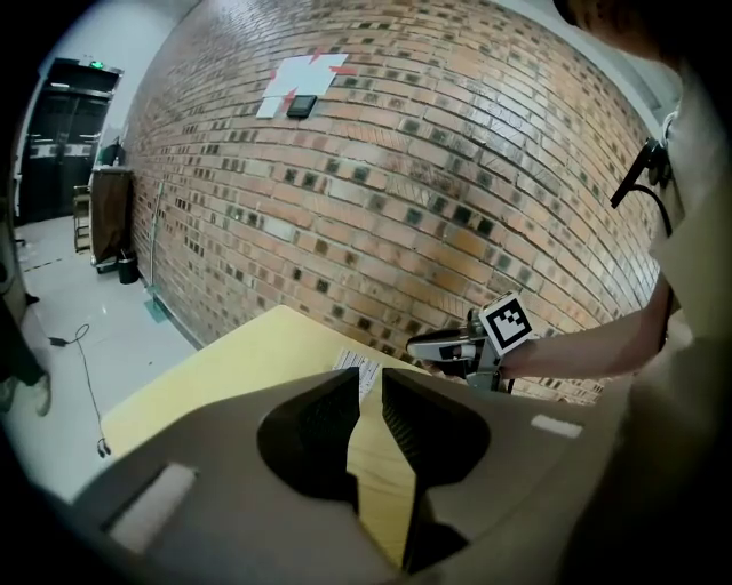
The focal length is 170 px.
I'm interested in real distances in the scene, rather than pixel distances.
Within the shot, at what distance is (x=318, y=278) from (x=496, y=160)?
646 mm

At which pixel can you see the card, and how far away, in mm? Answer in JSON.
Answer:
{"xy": [367, 369], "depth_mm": 335}

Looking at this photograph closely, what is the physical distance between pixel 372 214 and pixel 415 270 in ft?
0.660

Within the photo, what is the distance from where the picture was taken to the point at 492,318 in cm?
20.0

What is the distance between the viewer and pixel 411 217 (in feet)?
1.457

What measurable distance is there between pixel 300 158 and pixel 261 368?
0.606m

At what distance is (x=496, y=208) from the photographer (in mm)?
389

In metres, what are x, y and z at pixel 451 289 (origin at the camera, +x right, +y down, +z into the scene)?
(0.242, 0.006, 0.477)

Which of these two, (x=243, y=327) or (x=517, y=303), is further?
(x=243, y=327)

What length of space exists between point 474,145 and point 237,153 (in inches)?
32.29

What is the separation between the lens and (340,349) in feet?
1.697

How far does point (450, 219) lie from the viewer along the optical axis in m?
0.425

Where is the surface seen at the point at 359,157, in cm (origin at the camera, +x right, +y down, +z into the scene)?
(-2.5, -37.1, 41.9)

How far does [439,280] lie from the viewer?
477 millimetres

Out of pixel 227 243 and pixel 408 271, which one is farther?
pixel 227 243

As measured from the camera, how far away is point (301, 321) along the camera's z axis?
0.558 m

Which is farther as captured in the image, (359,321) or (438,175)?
(359,321)

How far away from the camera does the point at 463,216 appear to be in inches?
16.35
